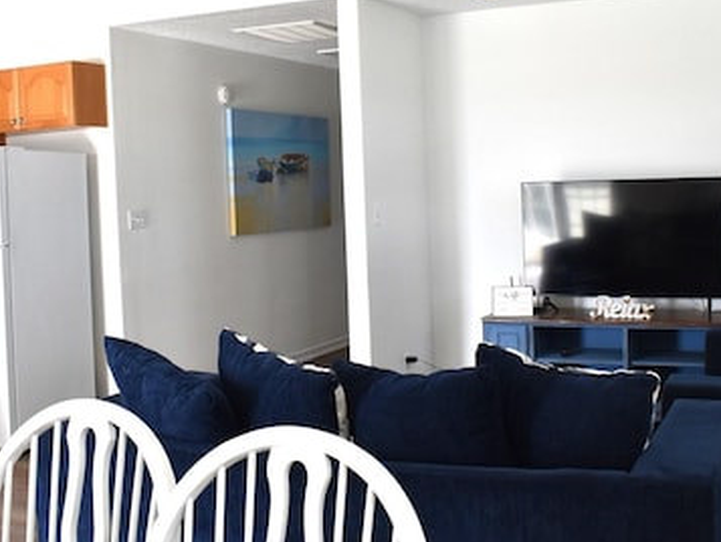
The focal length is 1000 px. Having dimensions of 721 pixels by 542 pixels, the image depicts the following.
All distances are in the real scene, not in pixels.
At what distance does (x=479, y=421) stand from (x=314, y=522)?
975 mm

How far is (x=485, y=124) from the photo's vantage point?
591 centimetres

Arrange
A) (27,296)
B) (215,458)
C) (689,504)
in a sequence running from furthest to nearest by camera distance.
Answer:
(27,296), (689,504), (215,458)

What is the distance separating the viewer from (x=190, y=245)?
653 cm

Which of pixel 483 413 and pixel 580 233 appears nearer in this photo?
pixel 483 413

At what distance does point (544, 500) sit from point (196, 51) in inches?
195

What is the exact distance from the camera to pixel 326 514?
7.64ft

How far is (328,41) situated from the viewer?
23.0 feet

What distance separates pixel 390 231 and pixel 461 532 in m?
3.34

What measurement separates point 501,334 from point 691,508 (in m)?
3.41

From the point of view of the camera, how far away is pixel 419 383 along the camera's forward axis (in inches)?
98.7

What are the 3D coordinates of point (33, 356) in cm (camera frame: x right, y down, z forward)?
(-181, 47, 555)

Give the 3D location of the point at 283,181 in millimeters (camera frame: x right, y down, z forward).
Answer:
(-581, -683, 7529)

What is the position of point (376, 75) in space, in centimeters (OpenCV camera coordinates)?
(9, -107, 541)

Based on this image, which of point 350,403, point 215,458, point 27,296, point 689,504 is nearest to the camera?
point 215,458

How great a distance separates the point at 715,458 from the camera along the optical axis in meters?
2.32

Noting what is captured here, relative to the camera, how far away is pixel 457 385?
2.45m

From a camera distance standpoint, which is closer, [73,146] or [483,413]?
[483,413]

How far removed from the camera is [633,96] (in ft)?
18.3

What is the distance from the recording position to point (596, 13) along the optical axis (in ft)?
18.4

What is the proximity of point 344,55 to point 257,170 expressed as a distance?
208cm

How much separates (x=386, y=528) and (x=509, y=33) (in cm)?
412

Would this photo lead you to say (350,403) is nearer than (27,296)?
Yes
